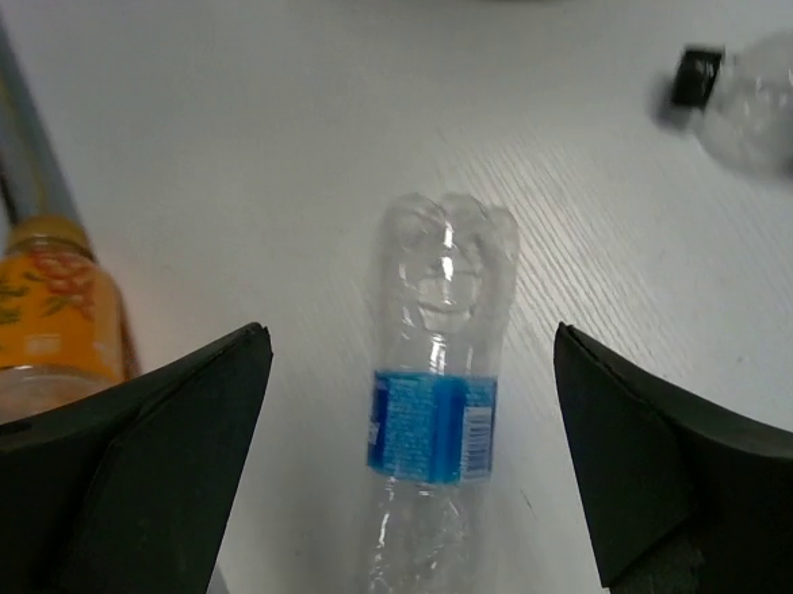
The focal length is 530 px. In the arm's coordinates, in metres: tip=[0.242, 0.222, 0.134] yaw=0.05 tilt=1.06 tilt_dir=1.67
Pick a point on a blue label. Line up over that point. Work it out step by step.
Blue label: at (431, 421)
Spot straight below the gripper: (439, 351)
Gap right in the image ≈ 0.000 m
Gap up in the image ≈ -0.030 m
Image right, in the arm's axes = (cos(yaw), sin(yaw)) = (cos(0.05), sin(0.05)) = (0.999, 0.050)
Image up, in the arm's axes = (-sin(yaw), cos(yaw)) = (-0.050, 0.999)
Move = gap right * image right + gap up * image up = 0.000 * (0.999, 0.050) + (-0.030) * (-0.050, 0.999) = (0.002, -0.030) m
Goal = tip + move = (0.242, 0.222) + (0.002, -0.030) = (0.244, 0.192) m
Length of the move = sqrt(0.002^2 + (-0.030)^2) = 0.030 m
Lined up before moving (within 0.02 m)? 0.030 >= 0.02, so no
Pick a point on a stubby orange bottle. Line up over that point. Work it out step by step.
Stubby orange bottle: at (61, 343)
Spot straight below the gripper: (439, 351)
Gap right in the image ≈ -0.162 m
Gap up in the image ≈ -0.001 m
Image right, in the arm's axes = (cos(yaw), sin(yaw)) = (cos(0.05), sin(0.05)) = (0.999, 0.050)
Image up, in the arm's axes = (-sin(yaw), cos(yaw)) = (-0.050, 0.999)
Move = gap right * image right + gap up * image up = -0.162 * (0.999, 0.050) + (-0.001) * (-0.050, 0.999) = (-0.162, -0.009) m
Goal = tip + move = (0.242, 0.222) + (-0.162, -0.009) = (0.080, 0.213) m
Length of the move = sqrt((-0.162)^2 + (-0.009)^2) = 0.162 m
Lined up before moving (within 0.02 m)? 0.162 >= 0.02, so no
